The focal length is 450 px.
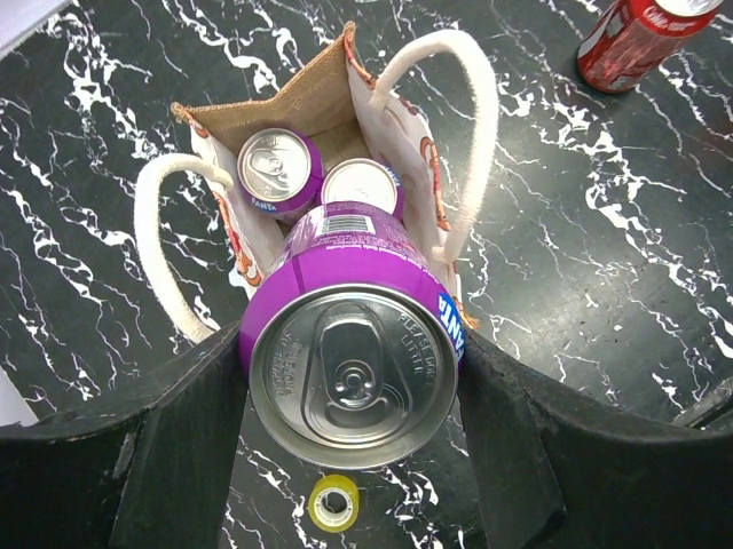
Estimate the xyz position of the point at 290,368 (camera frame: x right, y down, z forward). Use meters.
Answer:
(-0.018, 0.024, 0.118)

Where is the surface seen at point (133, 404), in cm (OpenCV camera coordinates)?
(-3.9, 2.2, 7.8)

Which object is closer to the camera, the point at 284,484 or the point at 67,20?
the point at 284,484

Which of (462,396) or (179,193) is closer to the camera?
(462,396)

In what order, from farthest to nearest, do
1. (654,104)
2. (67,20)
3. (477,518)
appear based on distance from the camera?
(67,20)
(654,104)
(477,518)

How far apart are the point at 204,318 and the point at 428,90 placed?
12.32 inches

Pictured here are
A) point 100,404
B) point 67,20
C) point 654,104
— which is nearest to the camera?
point 100,404

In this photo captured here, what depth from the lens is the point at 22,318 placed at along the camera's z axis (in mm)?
456

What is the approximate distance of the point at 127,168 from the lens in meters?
0.454

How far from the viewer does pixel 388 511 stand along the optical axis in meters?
0.424

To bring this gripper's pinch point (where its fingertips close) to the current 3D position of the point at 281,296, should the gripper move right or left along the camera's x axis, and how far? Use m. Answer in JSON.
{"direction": "left", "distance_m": 0.018}

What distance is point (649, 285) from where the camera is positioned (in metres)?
0.414

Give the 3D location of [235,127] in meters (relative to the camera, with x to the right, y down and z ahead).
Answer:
(-0.086, -0.105, 0.314)

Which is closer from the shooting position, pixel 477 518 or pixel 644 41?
pixel 477 518

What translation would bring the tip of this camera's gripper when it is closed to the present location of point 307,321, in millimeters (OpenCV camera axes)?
(-11, -8, -35)

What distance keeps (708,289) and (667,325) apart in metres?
0.050

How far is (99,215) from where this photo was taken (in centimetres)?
45.5

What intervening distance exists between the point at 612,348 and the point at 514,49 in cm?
30.0

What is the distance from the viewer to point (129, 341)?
44.7 centimetres

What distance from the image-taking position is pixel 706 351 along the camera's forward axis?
1.341ft

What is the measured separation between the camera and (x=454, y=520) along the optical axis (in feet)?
0.217

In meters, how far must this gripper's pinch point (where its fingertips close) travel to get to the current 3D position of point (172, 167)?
0.143

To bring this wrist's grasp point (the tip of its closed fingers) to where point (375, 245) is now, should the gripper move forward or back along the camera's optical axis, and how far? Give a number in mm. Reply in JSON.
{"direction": "back", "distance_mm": 22}

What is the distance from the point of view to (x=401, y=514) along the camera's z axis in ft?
1.388

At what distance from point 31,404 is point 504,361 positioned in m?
0.514

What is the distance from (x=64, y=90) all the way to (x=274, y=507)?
52.6 cm

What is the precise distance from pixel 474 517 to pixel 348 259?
0.071 m
